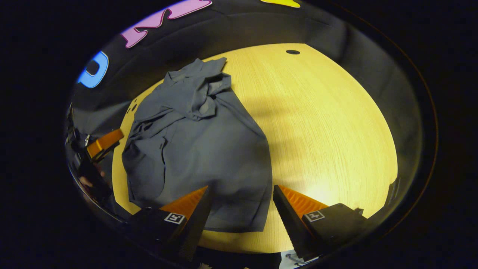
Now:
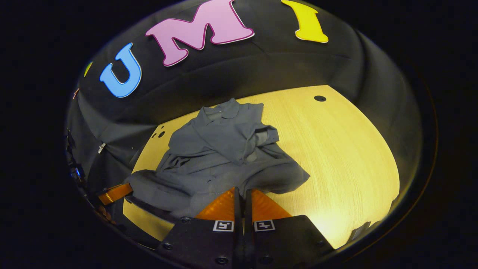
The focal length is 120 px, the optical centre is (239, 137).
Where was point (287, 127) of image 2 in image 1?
[248, 78]
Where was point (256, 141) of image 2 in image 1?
[208, 90]
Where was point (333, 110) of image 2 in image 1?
[309, 63]
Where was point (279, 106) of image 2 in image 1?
[245, 60]
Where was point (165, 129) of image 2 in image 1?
[137, 101]
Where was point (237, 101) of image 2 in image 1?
[203, 60]
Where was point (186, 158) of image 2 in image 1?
[149, 123]
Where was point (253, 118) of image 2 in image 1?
[212, 71]
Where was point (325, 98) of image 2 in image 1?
[298, 52]
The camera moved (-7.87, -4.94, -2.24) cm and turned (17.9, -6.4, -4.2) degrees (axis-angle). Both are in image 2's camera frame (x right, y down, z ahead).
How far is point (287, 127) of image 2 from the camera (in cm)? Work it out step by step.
In image 1: (248, 78)
Lens distortion: too large to triangulate
Depth ~ 34.7 cm
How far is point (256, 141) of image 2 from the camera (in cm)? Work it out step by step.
In image 1: (208, 90)
Lens distortion: too large to triangulate
Depth ~ 31.2 cm
